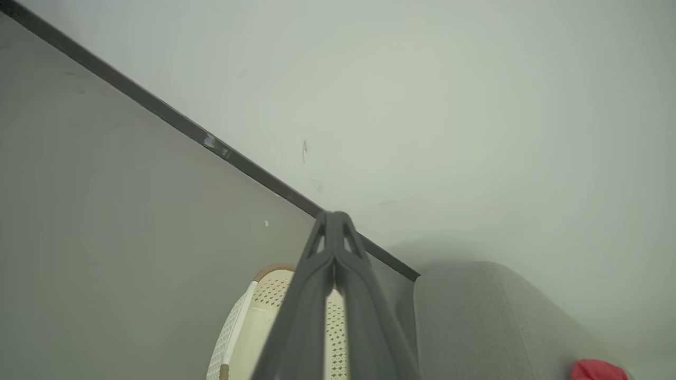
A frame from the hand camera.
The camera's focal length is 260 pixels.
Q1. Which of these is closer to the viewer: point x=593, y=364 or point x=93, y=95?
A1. Point x=593, y=364

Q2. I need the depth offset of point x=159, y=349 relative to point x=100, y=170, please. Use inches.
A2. -3.3 inches

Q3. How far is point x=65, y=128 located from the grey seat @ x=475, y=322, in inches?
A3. 34.4 inches

